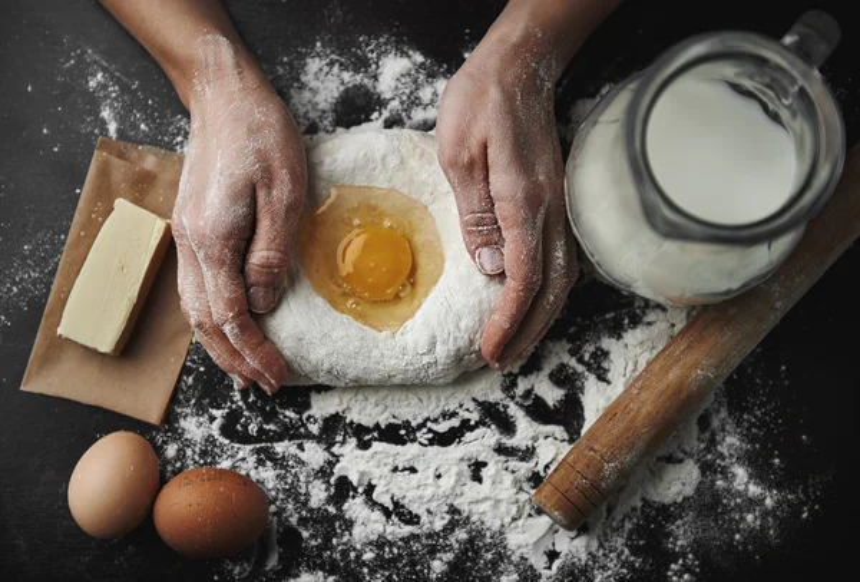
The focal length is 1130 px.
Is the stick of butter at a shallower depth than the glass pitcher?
no
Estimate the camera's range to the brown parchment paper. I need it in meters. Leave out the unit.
0.607
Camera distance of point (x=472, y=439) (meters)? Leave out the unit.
0.600
